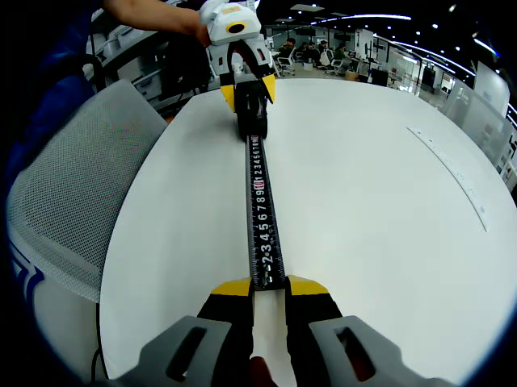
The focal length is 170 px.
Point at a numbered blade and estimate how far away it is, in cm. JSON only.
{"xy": [266, 264], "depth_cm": 11.9}
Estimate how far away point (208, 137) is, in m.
0.286
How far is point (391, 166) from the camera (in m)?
0.200
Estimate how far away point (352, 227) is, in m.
0.151
